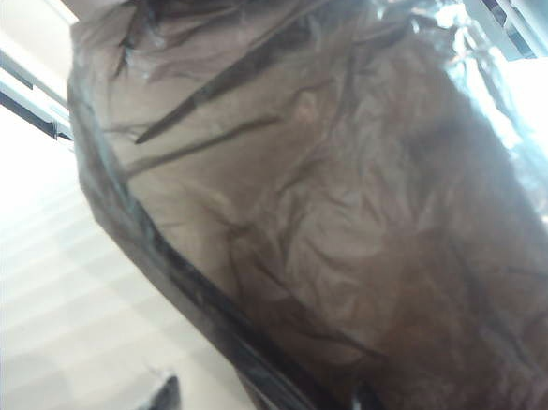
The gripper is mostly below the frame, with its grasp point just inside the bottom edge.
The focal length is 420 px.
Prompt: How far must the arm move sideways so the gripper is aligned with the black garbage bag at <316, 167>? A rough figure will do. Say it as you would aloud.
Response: right: eleven millimetres

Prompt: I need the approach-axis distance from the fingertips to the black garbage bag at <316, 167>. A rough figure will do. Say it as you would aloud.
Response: thirty-three millimetres

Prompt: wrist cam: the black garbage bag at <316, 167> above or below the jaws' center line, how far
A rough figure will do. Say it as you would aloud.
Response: up: forty-one millimetres

